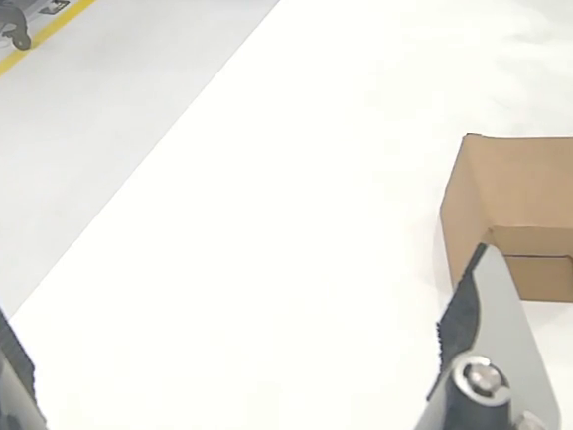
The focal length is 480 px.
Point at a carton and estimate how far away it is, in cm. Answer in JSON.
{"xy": [533, 214], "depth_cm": 27.9}
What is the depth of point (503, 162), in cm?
30.6
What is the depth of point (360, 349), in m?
0.322
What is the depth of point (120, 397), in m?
0.321
